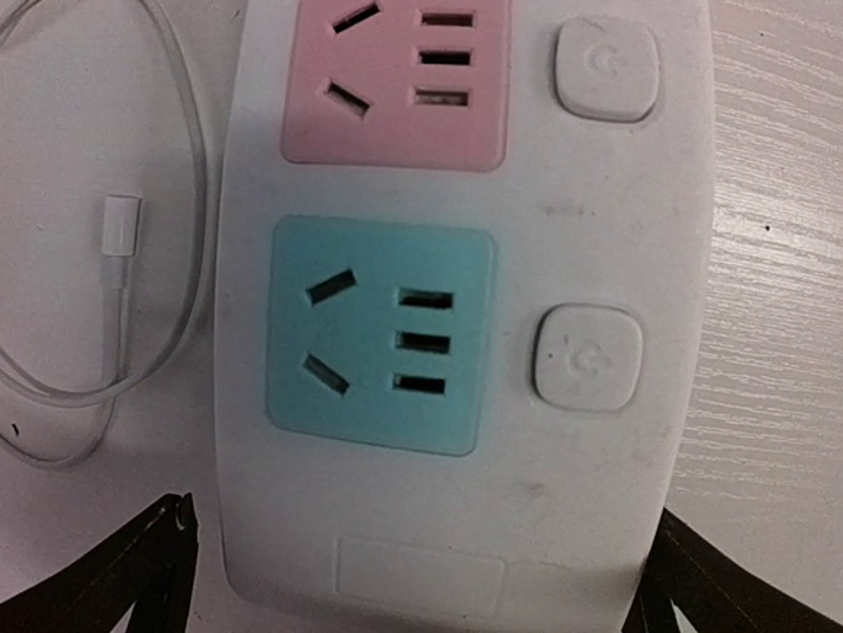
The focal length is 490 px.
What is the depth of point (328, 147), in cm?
6.8
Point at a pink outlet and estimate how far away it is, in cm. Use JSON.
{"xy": [404, 45], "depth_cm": 6.5}
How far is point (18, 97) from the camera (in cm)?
12.1
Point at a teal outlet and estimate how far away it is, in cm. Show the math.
Pixel: (380, 305)
Edge pixels: (366, 443), (386, 224)
Size in pixels = √((386 − 366)² + (443 − 224)²) = 220 px
True size ≈ 3.2 cm
Depth = focal length × true size ÷ size in pixels = 490 × 3.2 ÷ 220 = 7.1 cm
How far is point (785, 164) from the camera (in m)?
0.082
